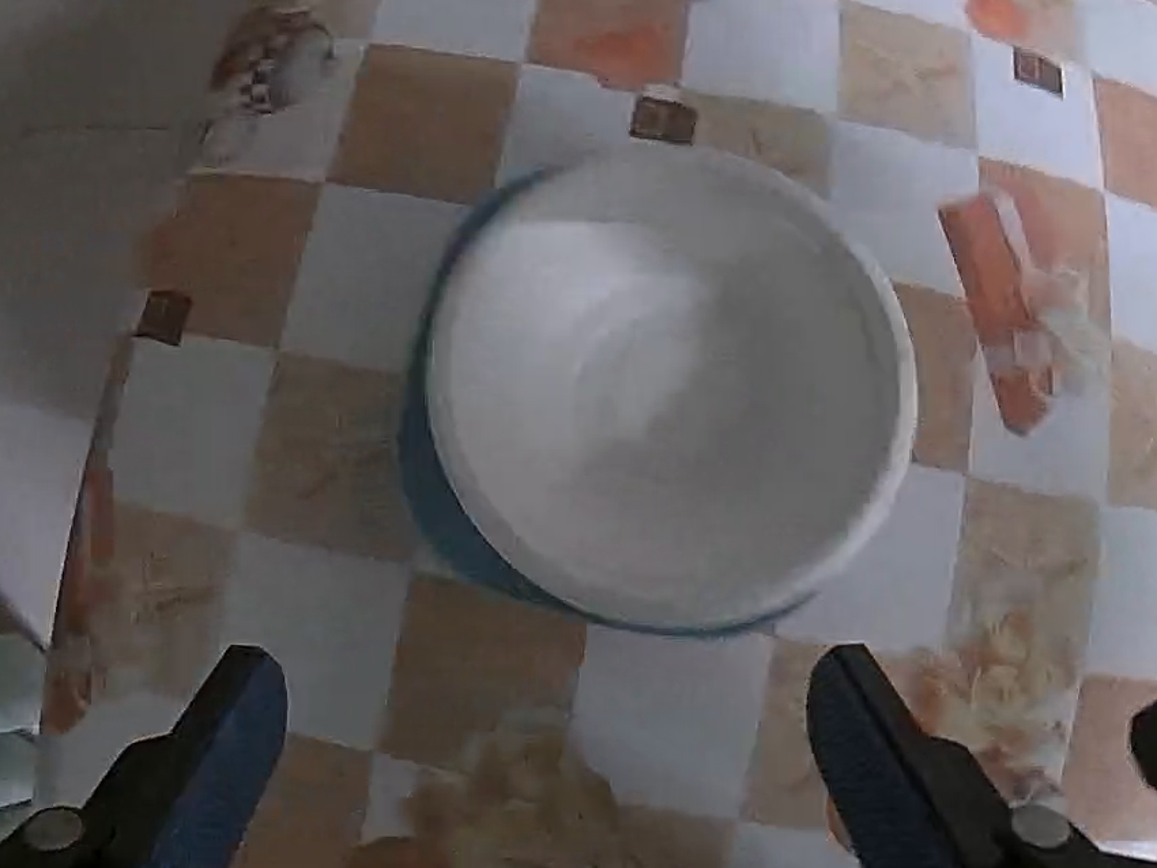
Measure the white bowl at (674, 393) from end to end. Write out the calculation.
True size ≈ 13.3 cm
Edge pixels: (503, 205), (834, 574)
Apparent size = √((834 - 503)² + (574 - 205)²) = 496 px
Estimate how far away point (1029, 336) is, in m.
0.277
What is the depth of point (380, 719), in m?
0.270
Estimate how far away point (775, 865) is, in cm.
25.4
